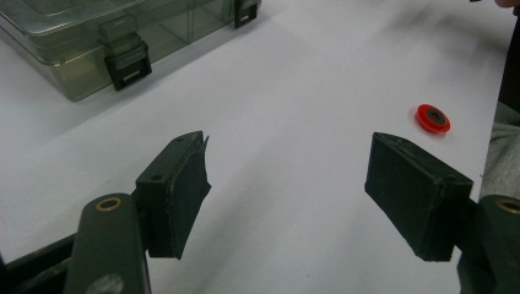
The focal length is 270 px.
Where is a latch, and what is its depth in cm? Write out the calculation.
Pixel: (126, 59)
Edges: (112, 21), (136, 80)
Span in the image = sqrt((136 - 112)^2 + (80 - 21)^2) = 64 px
Actual span ≈ 3.8 cm
Distance from the camera = focal length * actual span / span in the image = 270 * 3.8 / 64 = 16.0 cm
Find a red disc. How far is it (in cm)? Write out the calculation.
Pixel: (434, 121)
Edges: (417, 112), (449, 128)
Span in the image = sqrt((449 - 417)^2 + (128 - 112)^2) = 36 px
Actual span ≈ 2.7 cm
Distance from the camera = focal length * actual span / span in the image = 270 * 2.7 / 36 = 20.2 cm
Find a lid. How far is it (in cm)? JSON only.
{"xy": [41, 16], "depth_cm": 13.1}
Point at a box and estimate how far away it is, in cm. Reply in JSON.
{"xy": [91, 42], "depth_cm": 14.3}
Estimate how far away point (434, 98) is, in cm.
24.5
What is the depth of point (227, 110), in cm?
18.6
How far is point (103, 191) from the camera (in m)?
0.138
